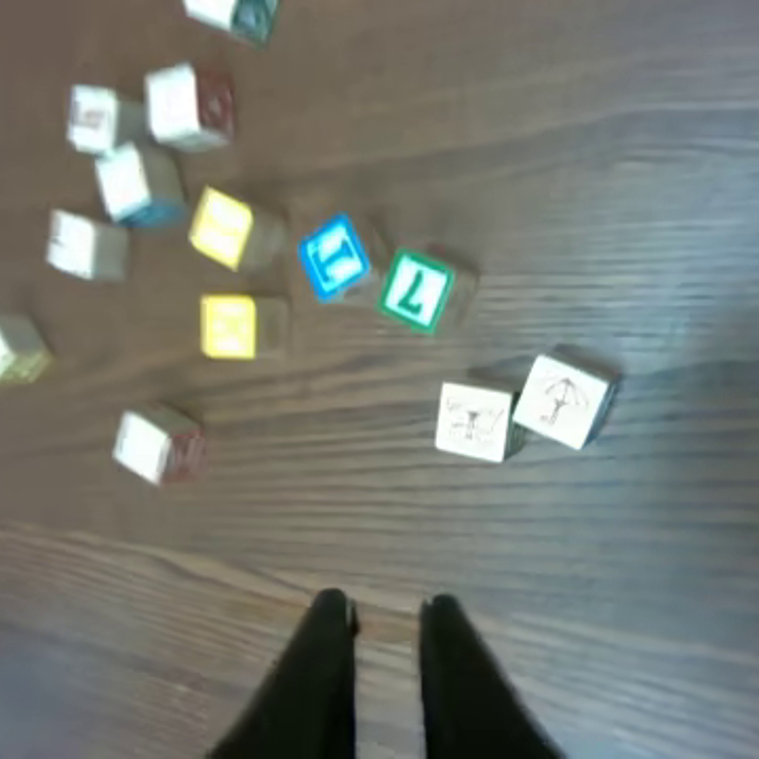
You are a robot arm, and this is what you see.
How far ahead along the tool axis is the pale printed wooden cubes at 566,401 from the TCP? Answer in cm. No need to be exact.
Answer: 17 cm
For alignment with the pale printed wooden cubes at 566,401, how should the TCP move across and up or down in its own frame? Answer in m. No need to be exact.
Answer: Right 0.06 m, down 0.05 m
